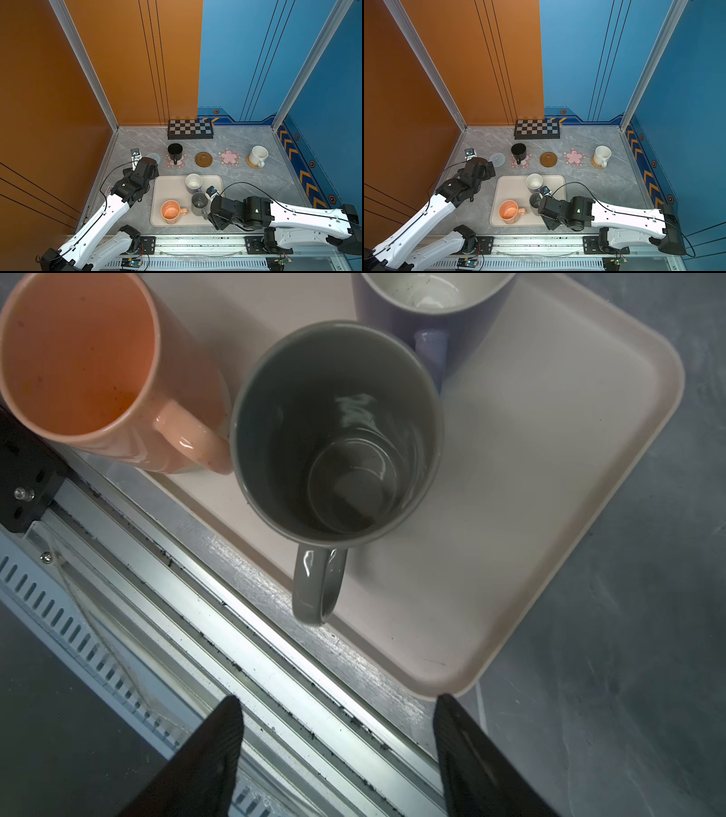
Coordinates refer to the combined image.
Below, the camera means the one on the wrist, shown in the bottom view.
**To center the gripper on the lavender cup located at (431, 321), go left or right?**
Easy: right.

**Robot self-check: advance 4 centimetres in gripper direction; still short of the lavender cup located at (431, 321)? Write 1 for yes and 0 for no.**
1

